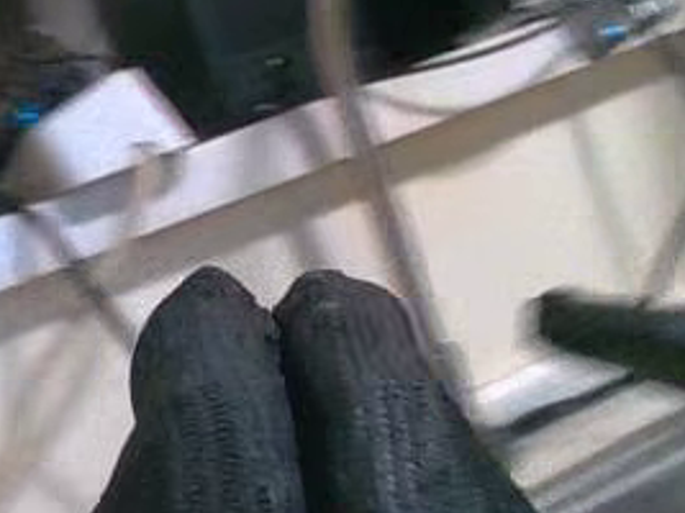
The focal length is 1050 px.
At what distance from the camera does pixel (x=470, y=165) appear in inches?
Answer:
26.4 inches
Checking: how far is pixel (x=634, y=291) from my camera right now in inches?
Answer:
28.5 inches
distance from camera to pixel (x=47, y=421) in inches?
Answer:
21.5 inches
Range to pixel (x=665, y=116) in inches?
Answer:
29.0 inches
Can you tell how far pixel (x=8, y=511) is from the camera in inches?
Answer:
21.1 inches
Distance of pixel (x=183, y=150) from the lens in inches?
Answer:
21.3 inches
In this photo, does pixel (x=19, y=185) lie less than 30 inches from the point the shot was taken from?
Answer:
yes
